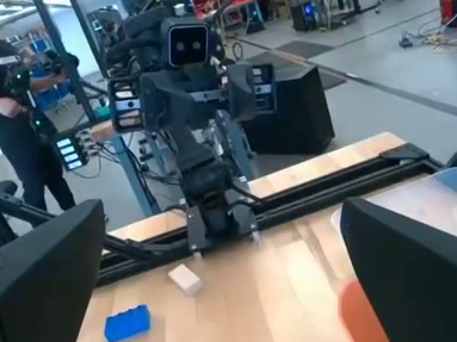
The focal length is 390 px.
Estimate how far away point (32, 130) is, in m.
1.96
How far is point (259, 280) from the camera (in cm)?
56.1
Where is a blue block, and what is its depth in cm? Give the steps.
Location: (129, 323)
Endpoints: (105, 332), (150, 316)
Size in the image = sqrt((150 - 105)^2 + (332 - 316)^2) = 48 px
Actual size ≈ 6.9 cm
Distance from the camera = focal length * actual size / size in the image = 390 * 6.9 / 48 = 56.1 cm
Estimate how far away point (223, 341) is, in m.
0.49
